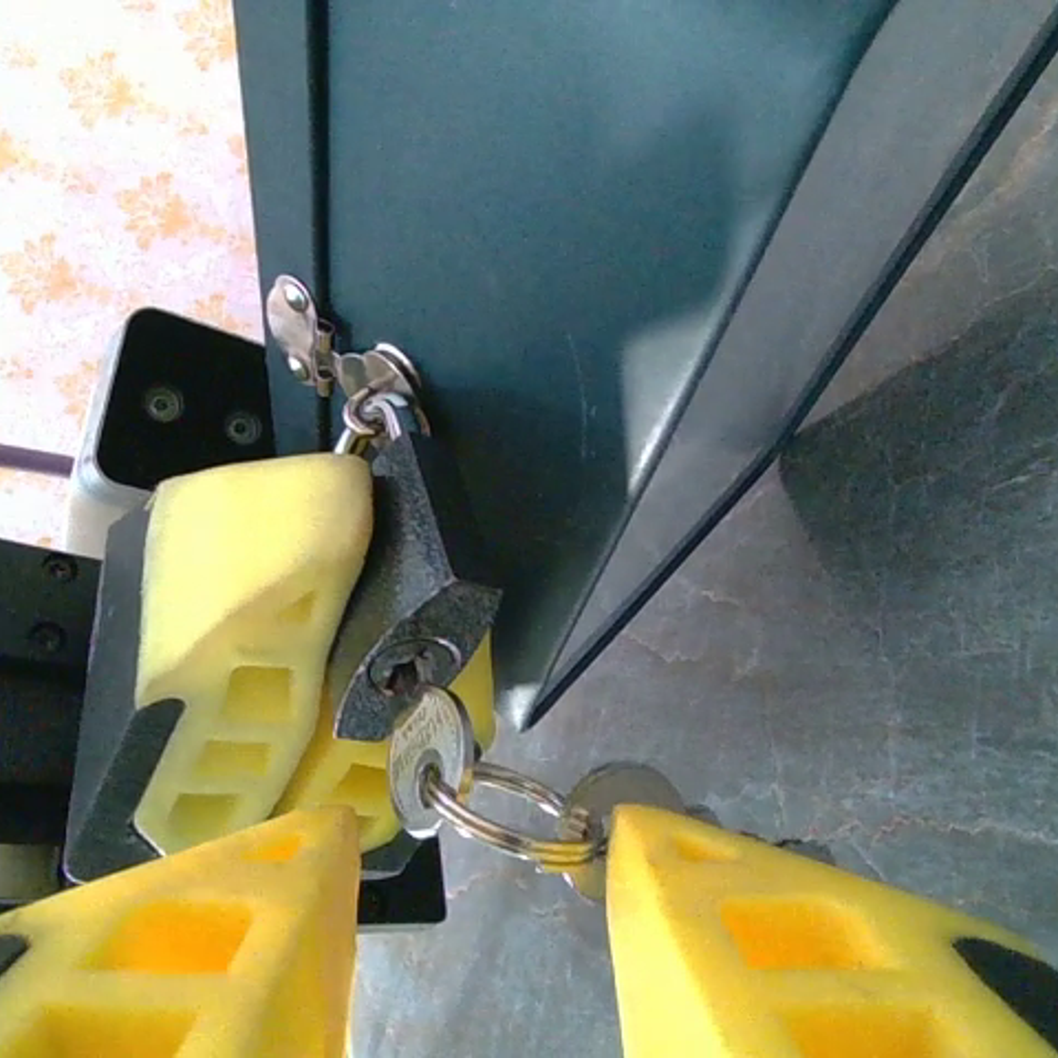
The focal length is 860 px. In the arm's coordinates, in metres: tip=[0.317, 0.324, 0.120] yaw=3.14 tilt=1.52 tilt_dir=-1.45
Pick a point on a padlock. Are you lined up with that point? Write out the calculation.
Padlock: at (408, 591)
Going straight down, the gripper lands: right of the image
Error right in the image ≈ 0.012 m (as if seen from straight overhead; perspective puts the point's pixel left of the landing spot)
Error up in the image ≈ 0.024 m
Image right, in the arm's axes = (cos(yaw), sin(yaw)) = (cos(3.14), sin(3.14)) = (-1.000, 0.002)
Image up, in the arm's axes = (-sin(yaw), cos(yaw)) = (-0.002, -1.000)
Move = error right × image right + error up × image up = 0.012 × (-1.000, 0.002) + 0.024 × (-0.002, -1.000) = (-0.012, -0.024) m
Goal = tip + move = (0.317, 0.324) + (-0.012, -0.024) = (0.305, 0.300) m
Distance to move = √((-0.012)² + (-0.024)²) = 0.027 m
Lined up (within 0.02 m)? 0.027 ≥ 0.02, so no
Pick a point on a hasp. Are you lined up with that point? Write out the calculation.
Hasp: at (320, 351)
Going straight down, the gripper lands: right of the image
Error right in the image ≈ 0.014 m (as if seen from straight overhead; perspective puts the point's pixel left of the landing spot)
Error up in the image ≈ 0.076 m
Image right, in the arm's axes = (cos(yaw), sin(yaw)) = (cos(3.14), sin(3.14)) = (-1.000, 0.002)
Image up, in the arm's axes = (-sin(yaw), cos(yaw)) = (-0.002, -1.000)
Move = error right × image right + error up × image up = 0.014 × (-1.000, 0.002) + 0.076 × (-0.002, -1.000) = (-0.014, -0.076) m
Goal = tip + move = (0.317, 0.324) + (-0.014, -0.076) = (0.303, 0.248) m
Distance to move = √((-0.014)² + (-0.076)²) = 0.077 m
Lined up (within 0.02 m)? 0.077 ≥ 0.02, so no
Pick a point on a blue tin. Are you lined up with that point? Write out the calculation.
Blue tin: at (609, 265)
Going straight down, the gripper lands: right of the image
Error right in the image ≈ 0.055 m (as if seen from straight overhead; perspective puts the point's pixel left of the landing spot)
Error up in the image ≈ 0.032 m
Image right, in the arm's axes = (cos(yaw), sin(yaw)) = (cos(3.14), sin(3.14)) = (-1.000, 0.002)
Image up, in the arm's axes = (-sin(yaw), cos(yaw)) = (-0.002, -1.000)
Move = error right × image right + error up × image up = 0.055 × (-1.000, 0.002) + 0.032 × (-0.002, -1.000) = (-0.055, -0.032) m
Goal = tip + move = (0.317, 0.324) + (-0.055, -0.032) = (0.262, 0.292) m
Distance to move = √((-0.055)² + (-0.032)²) = 0.064 m
Lined up (within 0.02 m)? 0.064 ≥ 0.02, so no
